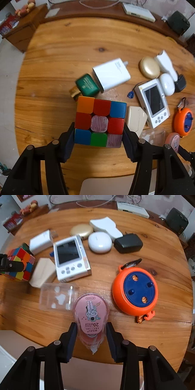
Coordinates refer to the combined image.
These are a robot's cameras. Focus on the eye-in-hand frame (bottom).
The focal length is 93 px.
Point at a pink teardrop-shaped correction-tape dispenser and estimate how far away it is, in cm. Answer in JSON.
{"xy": [91, 316], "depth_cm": 11.4}
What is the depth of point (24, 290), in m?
0.17
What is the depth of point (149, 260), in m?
0.16
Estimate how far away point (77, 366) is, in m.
0.14
